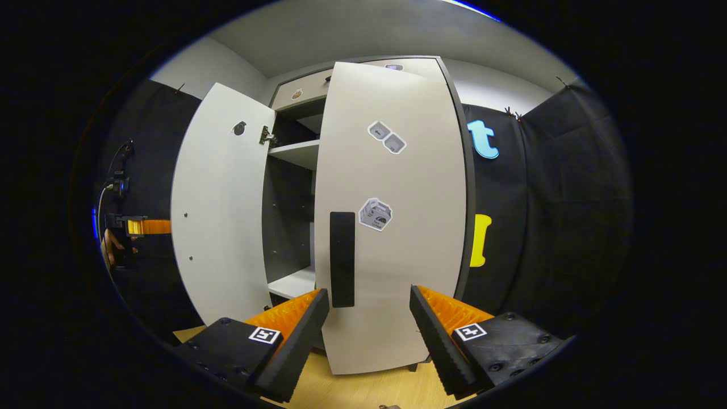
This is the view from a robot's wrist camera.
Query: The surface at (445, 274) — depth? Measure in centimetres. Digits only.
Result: 27.1
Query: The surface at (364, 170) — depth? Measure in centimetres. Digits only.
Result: 28.5
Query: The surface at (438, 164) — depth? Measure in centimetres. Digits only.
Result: 27.4
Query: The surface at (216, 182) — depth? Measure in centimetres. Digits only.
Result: 30.6
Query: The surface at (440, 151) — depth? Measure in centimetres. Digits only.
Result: 27.4
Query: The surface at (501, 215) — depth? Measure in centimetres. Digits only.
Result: 74.5
